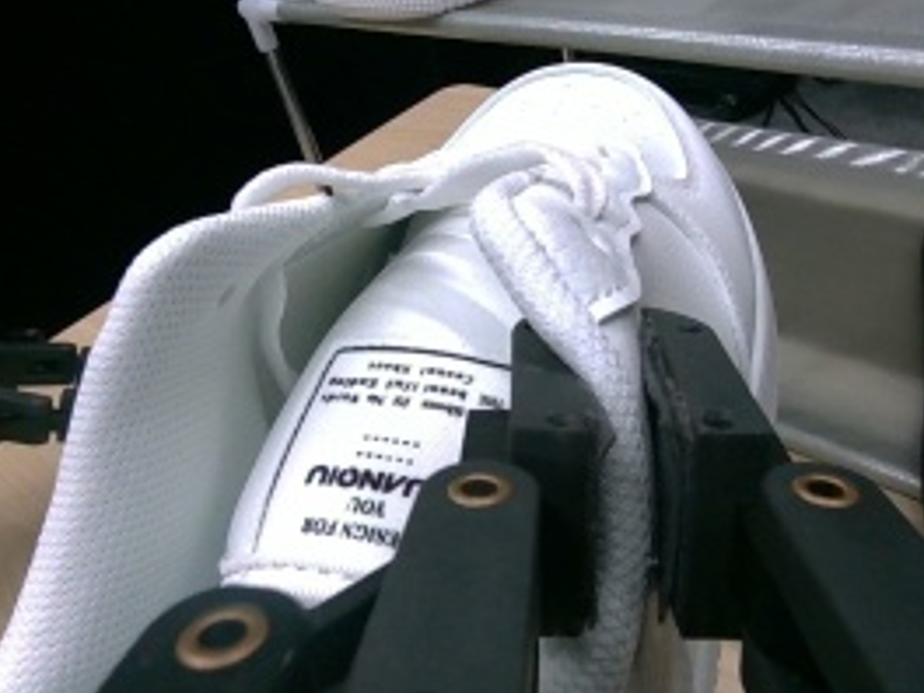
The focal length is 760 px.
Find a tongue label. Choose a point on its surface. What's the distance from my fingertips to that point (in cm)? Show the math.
Where the fingertips would meet: pixel (597, 362), depth ≈ 11.2 cm
Tongue label: pixel (383, 428), depth ≈ 9.5 cm
Forward = object depth - fingertip depth = 9.5 - 11.2 = -1.7 cm
Right of the fingertips ≈ -2.8 cm
Down from the fingertips ≈ 0.7 cm
Distance = √(forward² + right² + down²) = √((-1.7)² + (-2.8)² + 0.7²) = 3.3 cm
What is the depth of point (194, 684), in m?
0.052
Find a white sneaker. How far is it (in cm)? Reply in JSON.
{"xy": [582, 222], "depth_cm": 11.0}
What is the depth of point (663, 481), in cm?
8.5
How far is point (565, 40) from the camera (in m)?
0.287
